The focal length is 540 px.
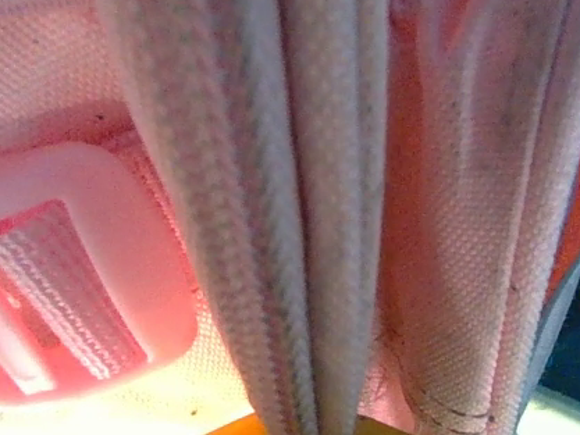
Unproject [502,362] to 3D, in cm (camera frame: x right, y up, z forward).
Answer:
(3.3, -2.3, 8.2)

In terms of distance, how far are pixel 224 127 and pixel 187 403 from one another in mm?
105

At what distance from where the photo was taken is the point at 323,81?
5.3 centimetres

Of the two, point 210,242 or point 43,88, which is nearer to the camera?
point 210,242

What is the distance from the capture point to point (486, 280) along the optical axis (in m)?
0.078

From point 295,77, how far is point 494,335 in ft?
0.169

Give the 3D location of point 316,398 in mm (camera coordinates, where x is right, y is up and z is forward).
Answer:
(3, -22, 65)

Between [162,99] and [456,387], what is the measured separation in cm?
6.7

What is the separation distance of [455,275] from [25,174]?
66mm

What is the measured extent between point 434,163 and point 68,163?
0.054 metres

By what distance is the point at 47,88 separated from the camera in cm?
8.2

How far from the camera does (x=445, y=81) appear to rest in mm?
74

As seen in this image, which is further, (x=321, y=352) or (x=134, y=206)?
(x=134, y=206)

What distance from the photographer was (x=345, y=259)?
60 mm

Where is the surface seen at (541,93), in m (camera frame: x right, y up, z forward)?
(0.032, 0.016, 0.068)

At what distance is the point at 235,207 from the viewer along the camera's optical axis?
0.179 ft

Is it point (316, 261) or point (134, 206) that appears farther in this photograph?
point (134, 206)

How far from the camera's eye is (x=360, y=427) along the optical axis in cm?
8.1

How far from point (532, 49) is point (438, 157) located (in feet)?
0.061

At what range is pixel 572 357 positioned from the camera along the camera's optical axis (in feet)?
2.292

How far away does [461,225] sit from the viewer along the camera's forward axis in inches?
3.10
